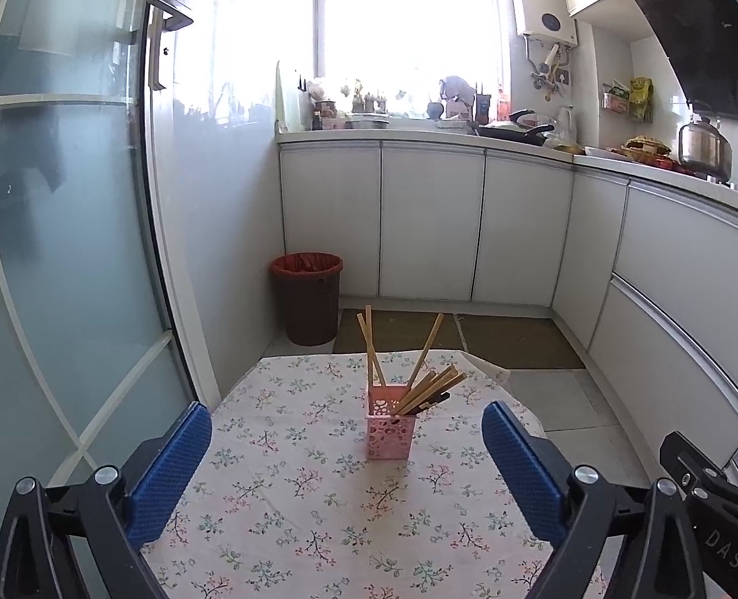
- distance from camera to the floral tablecloth @ (295, 528): 36.5cm
- the pink holder @ (390, 436) camera range: 46.5cm
- far object the spot at (283, 172) vs the spot at (333, 586): the spot at (283, 172)
- camera depth of the spot at (79, 297): 27.7cm
- the spot at (288, 233) or the spot at (426, 399) in front: the spot at (426, 399)
- the pink holder @ (390, 436) ↔ the spot at (426, 399) distance: 10.2cm
- further back: the spot at (582, 188) or the spot at (325, 104): the spot at (325, 104)
